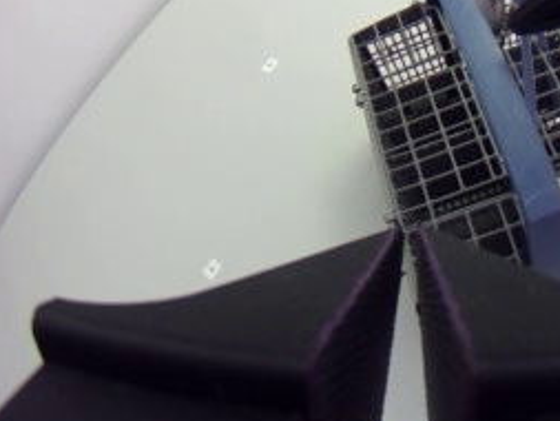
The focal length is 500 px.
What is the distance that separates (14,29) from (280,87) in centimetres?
38.6

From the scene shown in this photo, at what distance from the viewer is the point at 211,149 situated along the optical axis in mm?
547

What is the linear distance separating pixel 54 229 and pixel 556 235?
0.62m

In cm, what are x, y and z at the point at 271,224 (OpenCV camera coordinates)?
(-0.9, 1.4, 47.6)

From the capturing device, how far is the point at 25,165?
70.0 centimetres

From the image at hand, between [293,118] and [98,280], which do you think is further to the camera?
[98,280]

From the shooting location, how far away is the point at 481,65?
0.631 ft

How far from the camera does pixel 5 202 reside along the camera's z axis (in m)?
0.70

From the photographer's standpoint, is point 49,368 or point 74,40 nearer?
point 49,368

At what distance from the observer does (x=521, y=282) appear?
0.07 metres

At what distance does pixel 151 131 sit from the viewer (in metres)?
0.60

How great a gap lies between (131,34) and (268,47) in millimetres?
269

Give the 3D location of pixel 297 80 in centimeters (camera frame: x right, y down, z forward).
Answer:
(1.7, -13.8, 52.6)

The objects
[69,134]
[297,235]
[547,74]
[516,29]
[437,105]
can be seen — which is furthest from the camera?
[69,134]

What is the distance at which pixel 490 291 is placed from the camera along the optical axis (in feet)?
0.21

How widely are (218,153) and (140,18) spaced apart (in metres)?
0.31

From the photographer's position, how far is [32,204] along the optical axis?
67.7cm

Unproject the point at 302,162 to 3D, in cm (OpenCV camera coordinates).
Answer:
(2.1, -4.6, 48.6)

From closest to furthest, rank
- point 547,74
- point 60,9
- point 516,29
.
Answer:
point 516,29
point 547,74
point 60,9

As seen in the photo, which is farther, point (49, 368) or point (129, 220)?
point (129, 220)

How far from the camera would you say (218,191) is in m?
0.52

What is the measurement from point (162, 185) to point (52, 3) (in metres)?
0.30

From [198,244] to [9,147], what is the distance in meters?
0.37
